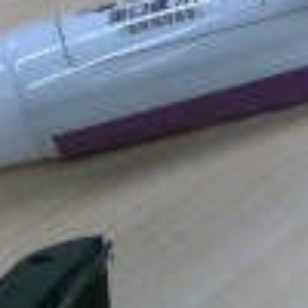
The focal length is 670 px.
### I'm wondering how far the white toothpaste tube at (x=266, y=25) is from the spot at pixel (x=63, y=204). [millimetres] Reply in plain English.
Straight line: 62 millimetres.

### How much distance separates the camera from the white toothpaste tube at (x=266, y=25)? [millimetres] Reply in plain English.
Approximately 152 millimetres.

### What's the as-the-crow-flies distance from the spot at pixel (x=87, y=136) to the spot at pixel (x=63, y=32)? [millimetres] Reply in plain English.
I get 23 millimetres.

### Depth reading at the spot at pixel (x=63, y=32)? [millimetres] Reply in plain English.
It's about 153 millimetres away.

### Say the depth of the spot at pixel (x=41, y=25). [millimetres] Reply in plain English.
Around 157 millimetres.

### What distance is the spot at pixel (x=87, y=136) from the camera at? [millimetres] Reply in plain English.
157 millimetres from the camera.

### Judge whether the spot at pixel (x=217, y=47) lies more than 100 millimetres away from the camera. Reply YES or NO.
YES

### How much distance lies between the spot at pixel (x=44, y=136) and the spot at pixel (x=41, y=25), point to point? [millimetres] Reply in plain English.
About 24 millimetres.

